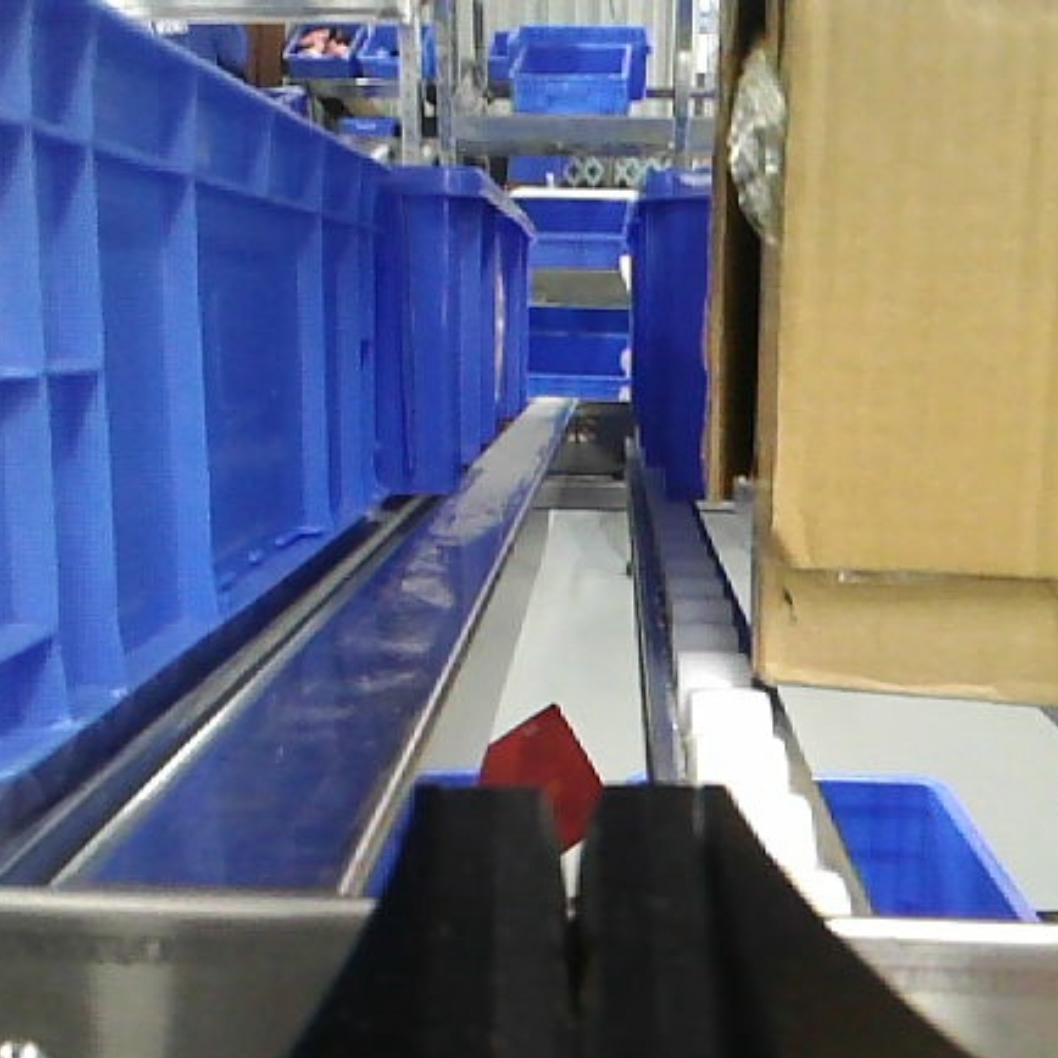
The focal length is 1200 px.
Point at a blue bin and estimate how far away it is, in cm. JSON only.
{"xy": [669, 232], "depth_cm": 61.1}
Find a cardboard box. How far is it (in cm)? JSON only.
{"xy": [1051, 327], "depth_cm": 29.5}
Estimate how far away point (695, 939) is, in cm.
9.0
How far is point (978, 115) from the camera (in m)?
0.289
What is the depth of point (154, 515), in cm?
31.9
